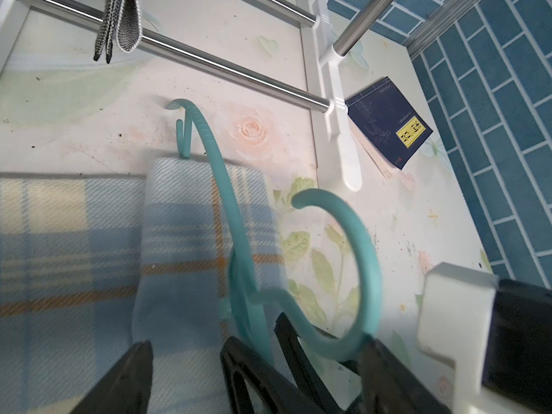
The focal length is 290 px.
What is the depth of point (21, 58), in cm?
25.9
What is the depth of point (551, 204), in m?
0.464
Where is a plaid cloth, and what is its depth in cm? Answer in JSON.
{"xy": [9, 285], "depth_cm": 18.5}
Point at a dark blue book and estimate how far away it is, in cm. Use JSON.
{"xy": [384, 116], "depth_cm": 49.3}
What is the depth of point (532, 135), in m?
0.491
